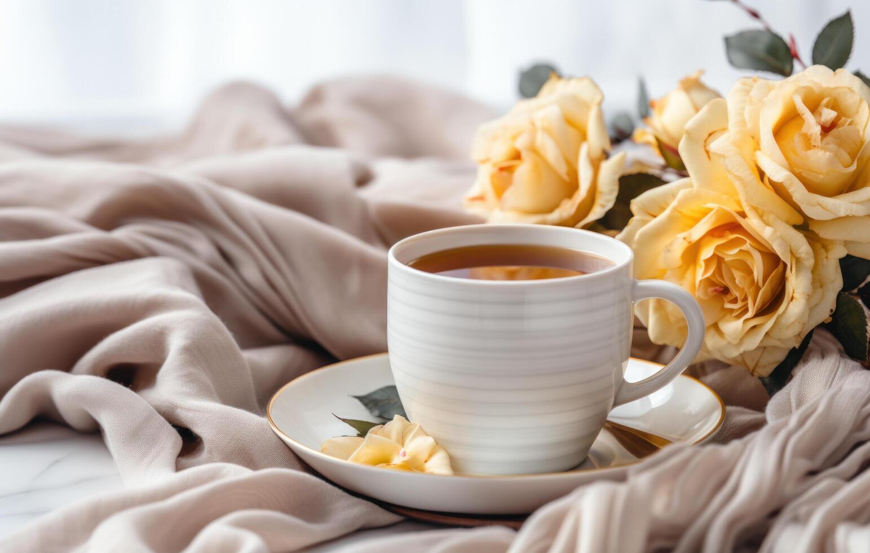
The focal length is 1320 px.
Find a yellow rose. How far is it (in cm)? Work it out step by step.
Location: (731, 272)
Opposite edges: (631, 211), (818, 323)
Size in the image = √((818 − 631)² + (323 − 211)²) = 218 px
True size ≈ 7.9 cm
Depth = focal length × true size ÷ size in the image = 1320 × 7.9 ÷ 218 = 47.8 cm
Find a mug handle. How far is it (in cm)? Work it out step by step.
Location: (684, 351)
Opposite edges: (648, 394), (681, 288)
Size in the image = √((681 − 648)² + (394 − 288)²) = 111 px
True size ≈ 3.9 cm
Depth = focal length × true size ÷ size in the image = 1320 × 3.9 ÷ 111 = 46.4 cm
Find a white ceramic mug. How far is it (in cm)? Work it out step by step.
Location: (520, 350)
Opposite edges: (390, 355), (703, 337)
Size in the image = √((703 − 390)² + (355 − 337)²) = 314 px
True size ≈ 10.2 cm
Depth = focal length × true size ÷ size in the image = 1320 × 10.2 ÷ 314 = 42.9 cm
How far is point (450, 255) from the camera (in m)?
0.48
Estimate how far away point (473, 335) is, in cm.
42.1
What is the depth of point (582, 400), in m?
0.43
